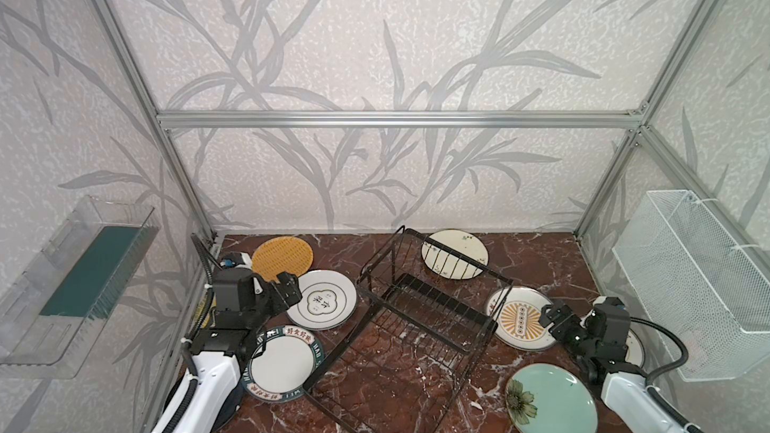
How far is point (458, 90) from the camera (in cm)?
94.2
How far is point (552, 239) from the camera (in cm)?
124.0
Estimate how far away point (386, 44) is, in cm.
86.2
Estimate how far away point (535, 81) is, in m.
0.927
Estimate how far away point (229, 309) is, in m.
0.622
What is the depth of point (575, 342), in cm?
76.8
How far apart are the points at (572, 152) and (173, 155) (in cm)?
107.8
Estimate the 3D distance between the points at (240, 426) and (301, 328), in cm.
26.1
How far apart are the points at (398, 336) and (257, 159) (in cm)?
62.0
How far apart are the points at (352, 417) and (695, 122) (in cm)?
98.8
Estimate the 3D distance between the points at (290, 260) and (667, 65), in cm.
105.3
